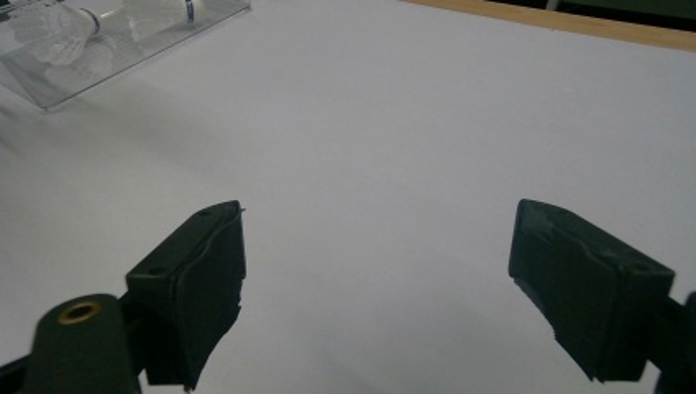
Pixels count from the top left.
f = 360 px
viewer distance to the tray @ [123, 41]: 377 millimeters
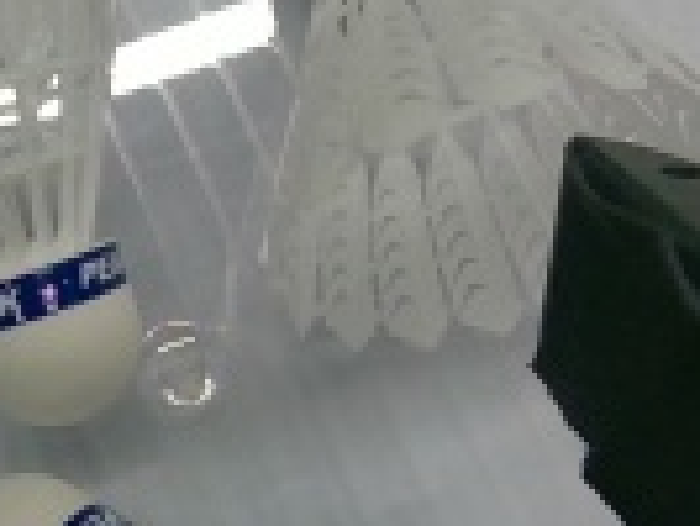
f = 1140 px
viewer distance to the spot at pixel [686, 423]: 91 millimeters
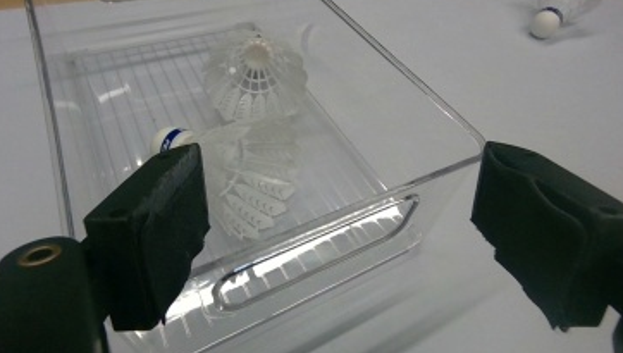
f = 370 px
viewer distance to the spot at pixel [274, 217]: 211 millimeters
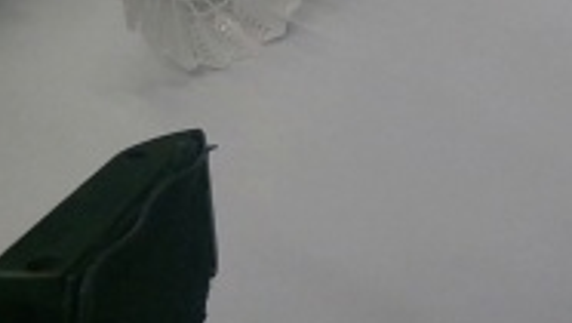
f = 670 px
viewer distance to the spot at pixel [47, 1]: 300 millimeters
